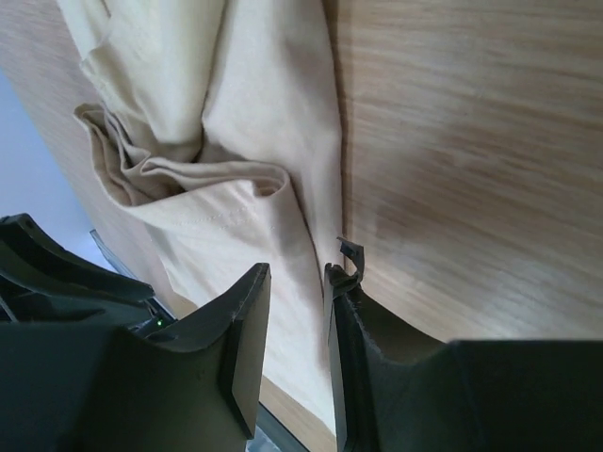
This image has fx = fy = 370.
the cloth at pixel (214, 131) distance along gripper axis:
55 mm
the cloth at pixel (214, 131) left/right of gripper:
Left
